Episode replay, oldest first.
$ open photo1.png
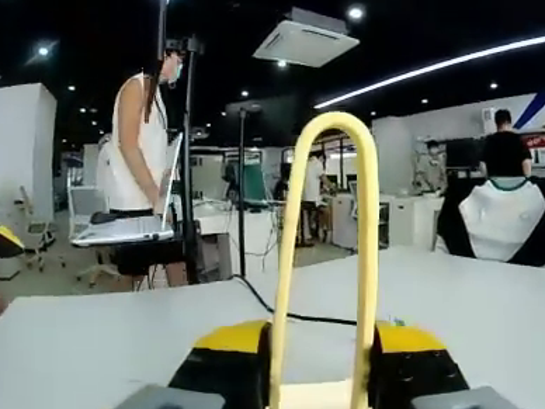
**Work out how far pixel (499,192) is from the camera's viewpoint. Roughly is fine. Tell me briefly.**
76 cm.

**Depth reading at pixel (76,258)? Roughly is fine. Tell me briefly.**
Around 319 cm.

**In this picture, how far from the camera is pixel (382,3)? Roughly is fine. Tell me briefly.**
Depth: 243 cm.

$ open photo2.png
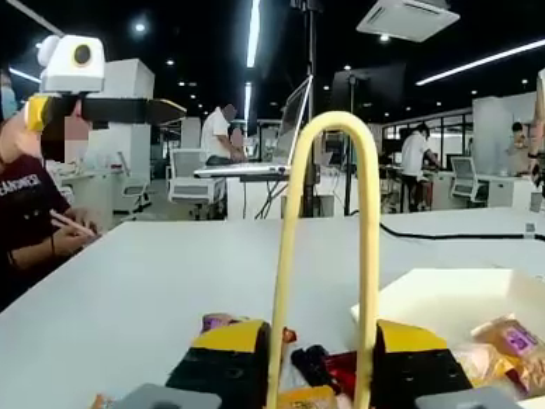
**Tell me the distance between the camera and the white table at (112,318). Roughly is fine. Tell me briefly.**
Estimated at 23 cm.

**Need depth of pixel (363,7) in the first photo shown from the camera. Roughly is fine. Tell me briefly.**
Maybe 256 cm.

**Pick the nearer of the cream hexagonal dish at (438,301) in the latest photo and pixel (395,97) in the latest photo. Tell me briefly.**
the cream hexagonal dish at (438,301) in the latest photo

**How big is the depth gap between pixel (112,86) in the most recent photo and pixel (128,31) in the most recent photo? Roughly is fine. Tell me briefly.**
by 56 cm

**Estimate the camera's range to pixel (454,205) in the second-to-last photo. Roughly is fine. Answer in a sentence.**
It's 89 cm away.

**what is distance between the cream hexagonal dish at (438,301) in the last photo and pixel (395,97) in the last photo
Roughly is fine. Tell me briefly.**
Roughly 180 cm in a straight line.

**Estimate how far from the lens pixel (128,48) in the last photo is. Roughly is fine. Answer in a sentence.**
It's about 404 cm away.

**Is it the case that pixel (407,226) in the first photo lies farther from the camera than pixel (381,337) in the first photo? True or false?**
true

